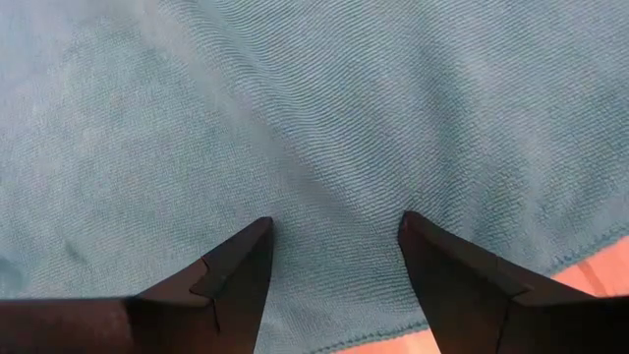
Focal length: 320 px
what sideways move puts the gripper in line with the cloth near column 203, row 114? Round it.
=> I'd say 5 centimetres left.
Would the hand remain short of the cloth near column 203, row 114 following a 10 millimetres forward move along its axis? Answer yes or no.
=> Yes.
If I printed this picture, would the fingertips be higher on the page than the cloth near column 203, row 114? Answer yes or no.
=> No.
